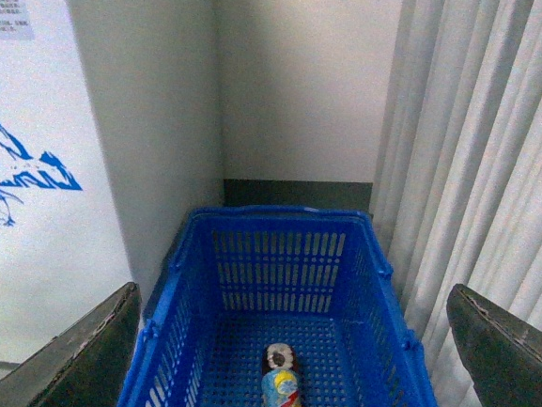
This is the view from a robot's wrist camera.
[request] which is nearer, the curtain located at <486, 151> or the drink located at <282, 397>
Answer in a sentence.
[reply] The closer one is the curtain.
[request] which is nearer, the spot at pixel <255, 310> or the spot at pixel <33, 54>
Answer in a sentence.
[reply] The closer one is the spot at pixel <33, 54>.
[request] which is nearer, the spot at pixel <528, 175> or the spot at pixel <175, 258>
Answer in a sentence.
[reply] The closer one is the spot at pixel <528, 175>.
